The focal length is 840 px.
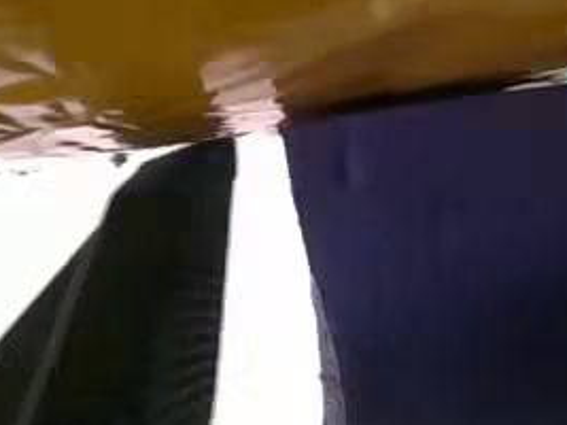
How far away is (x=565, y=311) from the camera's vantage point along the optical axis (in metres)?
0.074

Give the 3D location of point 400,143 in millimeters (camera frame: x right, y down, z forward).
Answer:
(10, -6, 70)

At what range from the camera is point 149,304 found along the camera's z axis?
0.074 meters

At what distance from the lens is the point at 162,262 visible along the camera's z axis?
7.8cm

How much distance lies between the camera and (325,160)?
71 millimetres

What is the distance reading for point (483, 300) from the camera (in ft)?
0.242

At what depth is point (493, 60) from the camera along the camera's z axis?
62 millimetres

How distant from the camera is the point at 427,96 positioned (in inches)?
2.74

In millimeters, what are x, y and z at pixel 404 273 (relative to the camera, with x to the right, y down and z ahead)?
(10, 5, 73)

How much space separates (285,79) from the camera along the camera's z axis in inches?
2.54

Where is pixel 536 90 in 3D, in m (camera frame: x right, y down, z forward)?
(0.021, -0.010, 0.068)

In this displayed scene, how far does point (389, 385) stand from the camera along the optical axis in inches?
3.05
